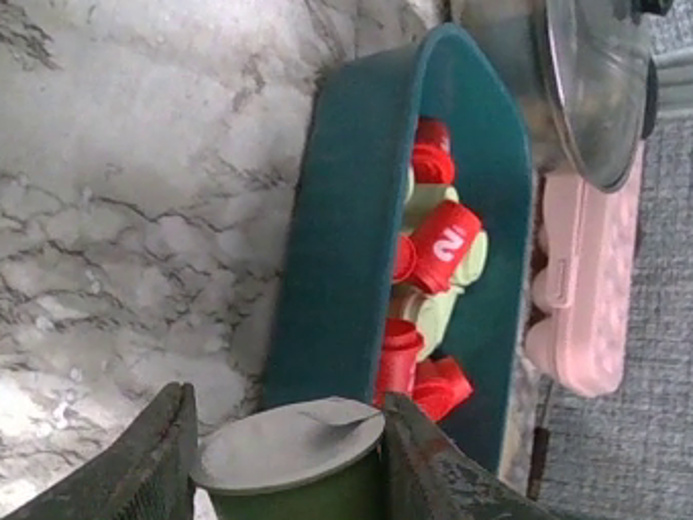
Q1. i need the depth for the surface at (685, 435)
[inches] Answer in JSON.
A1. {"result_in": 28.7}

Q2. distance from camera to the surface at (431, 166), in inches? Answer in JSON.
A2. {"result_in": 17.7}

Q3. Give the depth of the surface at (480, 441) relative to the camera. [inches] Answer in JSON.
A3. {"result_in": 17.8}

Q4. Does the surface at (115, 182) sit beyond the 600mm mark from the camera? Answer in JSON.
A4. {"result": false}

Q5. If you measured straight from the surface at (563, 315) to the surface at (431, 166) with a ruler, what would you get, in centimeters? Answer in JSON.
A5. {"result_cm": 24.9}

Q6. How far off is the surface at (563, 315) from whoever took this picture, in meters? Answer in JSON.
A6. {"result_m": 0.642}

